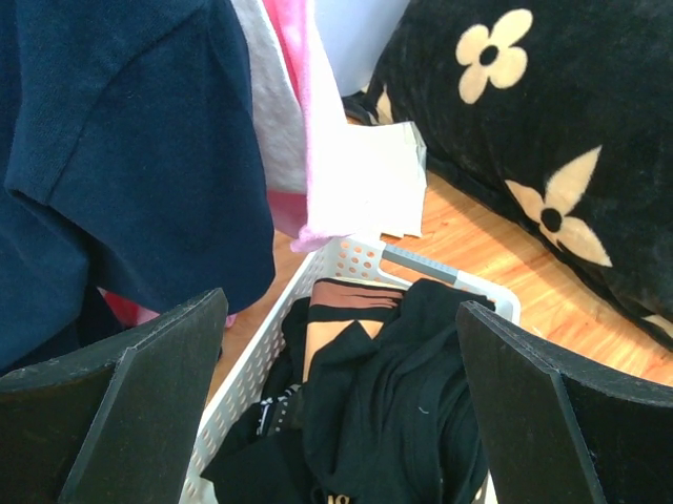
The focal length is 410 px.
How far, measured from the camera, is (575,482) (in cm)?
7.3

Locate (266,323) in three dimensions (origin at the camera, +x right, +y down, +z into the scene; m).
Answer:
(-0.065, 0.058, 0.351)

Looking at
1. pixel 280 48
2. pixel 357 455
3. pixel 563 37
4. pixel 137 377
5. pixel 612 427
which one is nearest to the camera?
pixel 612 427

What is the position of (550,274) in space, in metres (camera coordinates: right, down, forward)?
(0.279, 0.025, 0.549)

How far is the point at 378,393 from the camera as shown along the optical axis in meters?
0.276

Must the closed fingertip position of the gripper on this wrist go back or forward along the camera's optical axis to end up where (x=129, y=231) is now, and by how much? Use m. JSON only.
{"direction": "forward", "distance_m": 0.023}

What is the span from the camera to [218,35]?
14.5 cm

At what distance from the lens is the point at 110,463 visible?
0.255 feet

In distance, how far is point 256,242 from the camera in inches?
8.42

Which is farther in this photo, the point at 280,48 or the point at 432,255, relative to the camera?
the point at 432,255

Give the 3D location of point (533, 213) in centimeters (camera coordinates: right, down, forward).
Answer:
(25.1, -5.6, 53.7)

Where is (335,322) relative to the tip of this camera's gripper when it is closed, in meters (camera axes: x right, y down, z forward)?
(-0.005, 0.034, 0.170)

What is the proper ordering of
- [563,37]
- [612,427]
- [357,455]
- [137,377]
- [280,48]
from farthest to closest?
1. [563,37]
2. [357,455]
3. [280,48]
4. [137,377]
5. [612,427]

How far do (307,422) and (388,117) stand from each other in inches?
21.97

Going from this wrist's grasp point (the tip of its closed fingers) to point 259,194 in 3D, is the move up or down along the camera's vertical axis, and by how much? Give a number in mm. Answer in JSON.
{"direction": "up", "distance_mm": 48}

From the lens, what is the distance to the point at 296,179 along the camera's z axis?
227mm

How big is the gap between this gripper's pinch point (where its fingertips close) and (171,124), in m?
0.093

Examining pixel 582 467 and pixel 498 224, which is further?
pixel 498 224

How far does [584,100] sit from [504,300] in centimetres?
24.2

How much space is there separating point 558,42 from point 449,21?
160 mm

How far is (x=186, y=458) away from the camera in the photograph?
4.54 inches

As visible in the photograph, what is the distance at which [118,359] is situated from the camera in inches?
3.29

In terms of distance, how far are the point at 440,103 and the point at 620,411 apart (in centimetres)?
58.3

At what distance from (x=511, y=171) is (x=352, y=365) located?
1.238 feet

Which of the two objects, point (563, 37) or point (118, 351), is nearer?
point (118, 351)

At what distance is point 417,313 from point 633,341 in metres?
0.329

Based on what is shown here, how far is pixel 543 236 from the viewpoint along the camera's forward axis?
22.28 inches
